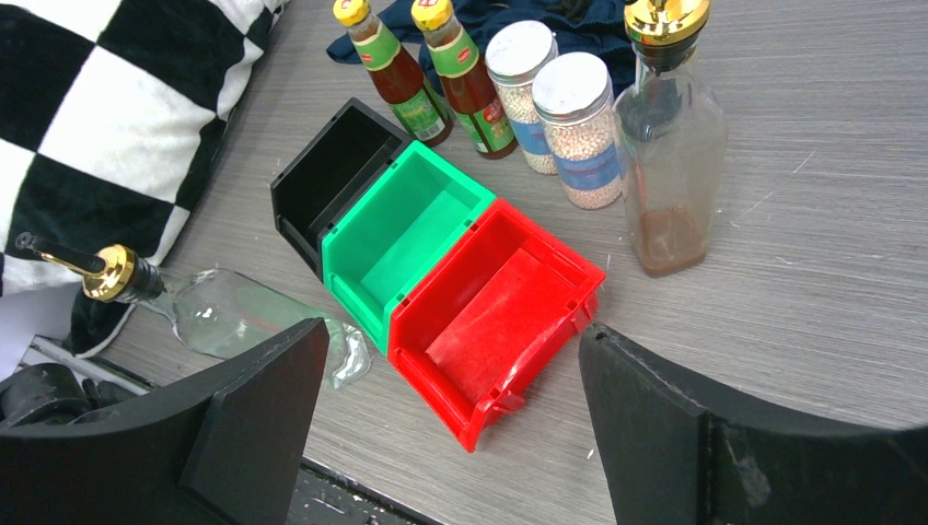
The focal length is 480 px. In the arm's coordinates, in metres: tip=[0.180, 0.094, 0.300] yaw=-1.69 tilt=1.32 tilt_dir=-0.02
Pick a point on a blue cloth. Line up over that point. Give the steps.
Blue cloth: at (594, 35)
Going straight down, the gripper lands at: (582, 422)
Offset right in the picture ≈ 0.062 m
Offset up in the picture ≈ 0.373 m
Picture right, in the arm's axes = (cos(yaw), sin(yaw)) = (cos(-1.69), sin(-1.69)) = (-0.119, -0.993)
Picture up, in the arm's axes = (-sin(yaw), cos(yaw)) = (0.993, -0.119)
Move = offset right · picture right + offset up · picture up = 0.062 · (-0.119, -0.993) + 0.373 · (0.993, -0.119) = (0.363, -0.106) m
New position = tip + move = (0.180, 0.094) + (0.363, -0.106) = (0.543, -0.012) m
Distance to move = √(0.363² + (-0.106)²) = 0.378 m
Lined up before moving (within 0.02 m)? 0.378 ≥ 0.02, so no
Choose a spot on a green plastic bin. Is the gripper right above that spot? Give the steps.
Green plastic bin: at (404, 224)
Going straight down, the gripper lands at: (582, 422)
Offset right in the picture ≈ -0.170 m
Offset up in the picture ≈ 0.217 m
Picture right, in the arm's axes = (cos(yaw), sin(yaw)) = (cos(-1.69), sin(-1.69)) = (-0.119, -0.993)
Picture up, in the arm's axes = (-sin(yaw), cos(yaw)) = (0.993, -0.119)
Move = offset right · picture right + offset up · picture up = -0.170 · (-0.119, -0.993) + 0.217 · (0.993, -0.119) = (0.236, 0.143) m
New position = tip + move = (0.180, 0.094) + (0.236, 0.143) = (0.416, 0.237) m
Distance to move = √(0.236² + 0.143²) = 0.276 m
Lined up (within 0.02 m)? 0.276 ≥ 0.02, so no
